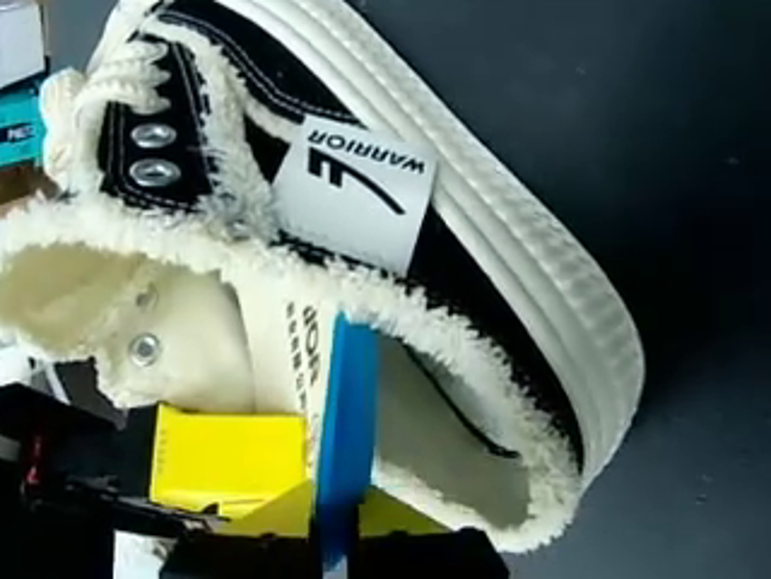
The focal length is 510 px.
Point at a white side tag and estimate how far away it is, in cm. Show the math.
Pixel: (352, 186)
Edge pixels: (281, 169), (424, 213)
Span in pixels = √((424 - 281)² + (213 - 169)²) = 150 px
Real span ≈ 3.3 cm
Distance = focal length × real span / span in pixels = 510 × 3.3 / 150 = 11.2 cm
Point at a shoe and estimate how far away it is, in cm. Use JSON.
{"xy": [261, 54], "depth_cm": 13.7}
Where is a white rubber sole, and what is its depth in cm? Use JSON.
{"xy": [562, 295], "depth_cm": 10.6}
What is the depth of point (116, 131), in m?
0.114
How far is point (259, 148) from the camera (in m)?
0.120
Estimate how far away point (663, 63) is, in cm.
8.8
